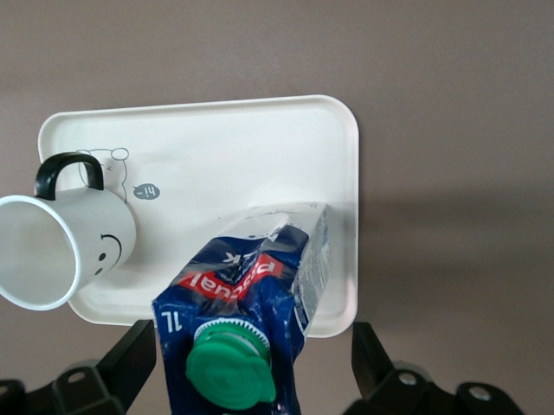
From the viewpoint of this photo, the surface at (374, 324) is 0.32 metres away.
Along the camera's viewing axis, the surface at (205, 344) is 0.12 metres out.
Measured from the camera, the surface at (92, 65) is 0.31 metres away.
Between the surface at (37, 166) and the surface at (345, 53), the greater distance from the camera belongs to the surface at (37, 166).
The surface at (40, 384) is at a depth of 0.40 metres.
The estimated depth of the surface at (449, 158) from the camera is 0.28 metres.
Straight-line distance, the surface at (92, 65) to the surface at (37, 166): 0.12 metres.
